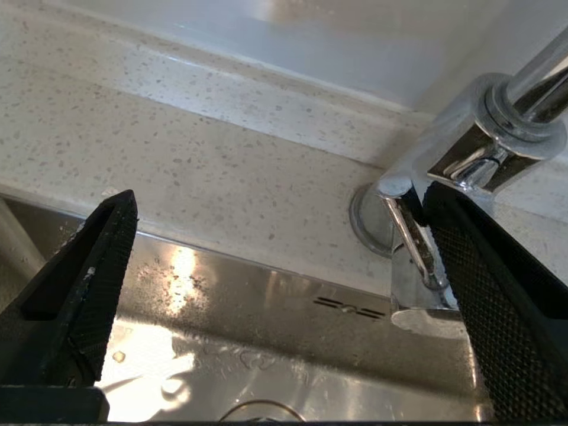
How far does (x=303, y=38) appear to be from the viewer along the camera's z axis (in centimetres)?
21.4

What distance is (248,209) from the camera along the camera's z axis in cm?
22.9

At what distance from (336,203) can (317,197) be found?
1.3 centimetres

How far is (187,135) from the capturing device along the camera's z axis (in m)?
0.24

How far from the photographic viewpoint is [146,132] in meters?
0.23

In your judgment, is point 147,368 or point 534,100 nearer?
point 534,100

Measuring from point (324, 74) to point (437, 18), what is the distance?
2.46 inches

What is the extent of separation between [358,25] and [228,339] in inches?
12.36

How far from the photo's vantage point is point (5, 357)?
0.202 feet

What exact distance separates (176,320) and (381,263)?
0.22 metres

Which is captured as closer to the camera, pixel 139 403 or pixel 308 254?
pixel 308 254

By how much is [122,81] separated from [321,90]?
0.411 ft

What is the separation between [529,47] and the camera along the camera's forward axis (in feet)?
0.68

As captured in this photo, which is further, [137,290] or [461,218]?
[137,290]

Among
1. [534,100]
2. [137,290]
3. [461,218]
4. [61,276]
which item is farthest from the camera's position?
[137,290]

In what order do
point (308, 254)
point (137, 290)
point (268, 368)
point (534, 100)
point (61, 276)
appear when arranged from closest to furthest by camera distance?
point (61, 276)
point (534, 100)
point (308, 254)
point (137, 290)
point (268, 368)

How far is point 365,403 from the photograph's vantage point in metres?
0.42

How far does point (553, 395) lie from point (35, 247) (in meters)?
0.27

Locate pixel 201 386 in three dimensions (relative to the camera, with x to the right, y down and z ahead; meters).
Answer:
(-0.085, 0.177, 0.380)

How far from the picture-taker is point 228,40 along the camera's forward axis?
0.21m

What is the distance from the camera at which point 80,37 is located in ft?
0.70

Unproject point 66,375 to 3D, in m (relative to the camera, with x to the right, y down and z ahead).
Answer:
(-0.042, 0.031, 0.069)

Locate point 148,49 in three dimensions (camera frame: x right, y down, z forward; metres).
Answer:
(-0.080, -0.096, 0.220)
